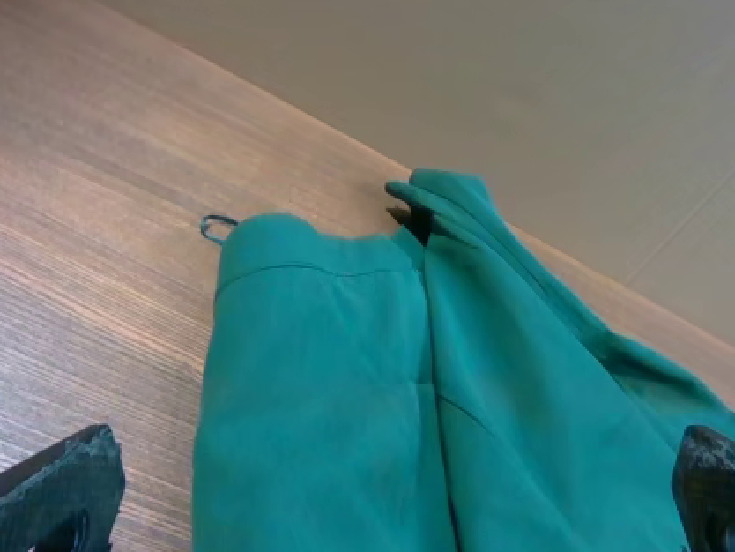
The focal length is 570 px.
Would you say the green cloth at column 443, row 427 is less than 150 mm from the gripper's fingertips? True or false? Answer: false
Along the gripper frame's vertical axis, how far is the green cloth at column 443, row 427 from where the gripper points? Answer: 151 mm down
